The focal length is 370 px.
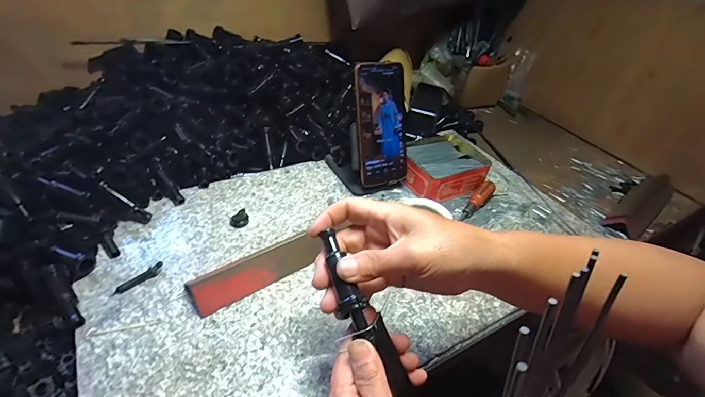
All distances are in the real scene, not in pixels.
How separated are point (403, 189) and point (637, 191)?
46.4 cm

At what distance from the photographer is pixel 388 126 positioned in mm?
537

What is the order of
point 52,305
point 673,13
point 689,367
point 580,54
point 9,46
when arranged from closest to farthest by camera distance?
point 689,367 < point 52,305 < point 9,46 < point 673,13 < point 580,54

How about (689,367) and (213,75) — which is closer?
(689,367)

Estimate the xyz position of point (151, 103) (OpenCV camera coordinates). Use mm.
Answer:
(-277, -131, 512)

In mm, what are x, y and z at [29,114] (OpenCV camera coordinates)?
(-445, -116, 512)

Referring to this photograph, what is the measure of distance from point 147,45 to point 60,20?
0.113 meters

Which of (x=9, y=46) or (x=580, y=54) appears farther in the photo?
(x=580, y=54)

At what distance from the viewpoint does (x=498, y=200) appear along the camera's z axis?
58.5 cm

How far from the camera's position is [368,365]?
255 millimetres

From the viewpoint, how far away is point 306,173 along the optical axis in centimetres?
58.2

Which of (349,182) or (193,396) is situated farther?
(349,182)

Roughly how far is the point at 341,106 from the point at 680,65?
2.004ft

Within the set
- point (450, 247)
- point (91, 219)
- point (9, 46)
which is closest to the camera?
point (450, 247)

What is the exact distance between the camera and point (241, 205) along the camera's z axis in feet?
1.667

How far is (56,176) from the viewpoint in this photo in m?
0.432

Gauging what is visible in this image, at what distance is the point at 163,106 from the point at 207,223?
0.183 m

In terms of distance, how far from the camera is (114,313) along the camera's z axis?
0.364m

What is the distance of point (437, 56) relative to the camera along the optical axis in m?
0.846

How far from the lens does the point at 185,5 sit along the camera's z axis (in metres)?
0.609

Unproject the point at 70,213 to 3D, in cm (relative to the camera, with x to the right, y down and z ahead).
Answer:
(-31.5, 1.6, 41.5)

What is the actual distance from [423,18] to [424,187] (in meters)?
0.511

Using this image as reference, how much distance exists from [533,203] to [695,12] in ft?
1.305
